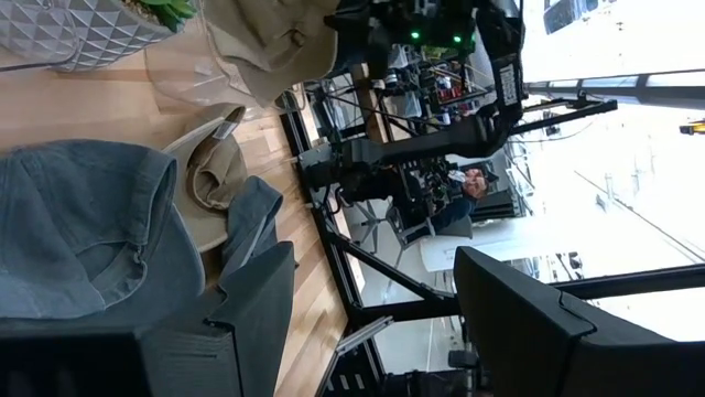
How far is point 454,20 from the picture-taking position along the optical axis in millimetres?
488

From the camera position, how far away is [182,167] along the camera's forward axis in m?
0.448

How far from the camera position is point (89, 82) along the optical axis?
0.382 meters

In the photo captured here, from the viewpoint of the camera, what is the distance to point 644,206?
11.745 ft

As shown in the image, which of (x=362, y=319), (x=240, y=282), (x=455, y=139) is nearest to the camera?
(x=240, y=282)

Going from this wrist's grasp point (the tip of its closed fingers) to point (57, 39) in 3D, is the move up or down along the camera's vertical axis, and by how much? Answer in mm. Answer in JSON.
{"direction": "up", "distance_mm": 159}

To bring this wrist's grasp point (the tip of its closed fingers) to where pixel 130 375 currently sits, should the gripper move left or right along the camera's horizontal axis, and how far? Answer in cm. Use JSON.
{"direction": "left", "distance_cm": 3.2}

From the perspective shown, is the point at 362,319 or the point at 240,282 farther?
the point at 362,319

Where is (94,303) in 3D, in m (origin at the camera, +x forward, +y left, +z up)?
(0.305, 0.225, -0.088)

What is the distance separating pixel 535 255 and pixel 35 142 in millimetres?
4797

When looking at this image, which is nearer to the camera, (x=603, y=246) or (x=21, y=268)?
(x=21, y=268)

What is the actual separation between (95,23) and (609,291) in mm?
856

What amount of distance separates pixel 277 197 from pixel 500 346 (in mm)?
414

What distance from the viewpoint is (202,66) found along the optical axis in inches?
21.76

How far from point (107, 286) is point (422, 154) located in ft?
1.947

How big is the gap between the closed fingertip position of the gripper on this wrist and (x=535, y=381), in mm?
50

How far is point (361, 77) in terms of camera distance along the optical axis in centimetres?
166.2

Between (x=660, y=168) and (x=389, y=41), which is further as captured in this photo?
(x=660, y=168)

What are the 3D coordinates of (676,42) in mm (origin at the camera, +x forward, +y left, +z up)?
(2706, -2462, 1222)

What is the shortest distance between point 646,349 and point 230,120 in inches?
19.42

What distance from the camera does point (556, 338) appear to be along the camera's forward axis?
6.3 cm

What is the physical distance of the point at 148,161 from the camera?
0.354 m

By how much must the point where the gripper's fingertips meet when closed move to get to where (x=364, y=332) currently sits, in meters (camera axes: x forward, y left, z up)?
(0.724, -0.011, -0.285)

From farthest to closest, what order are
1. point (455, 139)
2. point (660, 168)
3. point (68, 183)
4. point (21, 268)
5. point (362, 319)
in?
point (660, 168)
point (362, 319)
point (455, 139)
point (68, 183)
point (21, 268)

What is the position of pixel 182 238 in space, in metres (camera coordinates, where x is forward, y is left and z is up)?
(0.376, 0.183, -0.038)

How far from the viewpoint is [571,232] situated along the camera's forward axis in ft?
14.020

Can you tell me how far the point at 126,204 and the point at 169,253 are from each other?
0.064 metres
